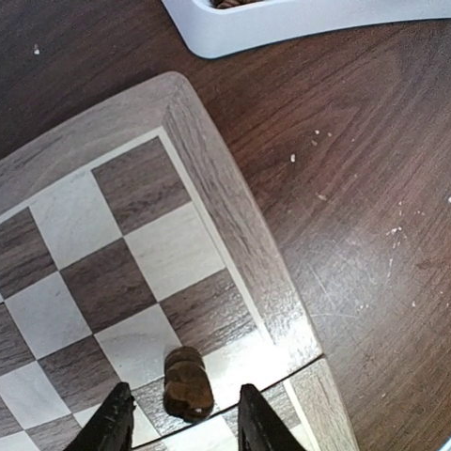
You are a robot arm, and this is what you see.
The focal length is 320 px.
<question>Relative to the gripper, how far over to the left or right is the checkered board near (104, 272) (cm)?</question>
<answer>left 3.3 cm</answer>
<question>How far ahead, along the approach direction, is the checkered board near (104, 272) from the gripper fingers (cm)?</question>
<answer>4.2 cm</answer>
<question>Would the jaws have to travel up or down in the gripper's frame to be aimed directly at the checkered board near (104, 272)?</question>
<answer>up</answer>
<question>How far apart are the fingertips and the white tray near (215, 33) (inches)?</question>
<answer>5.8 in</answer>
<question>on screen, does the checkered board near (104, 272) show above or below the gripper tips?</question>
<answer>above</answer>
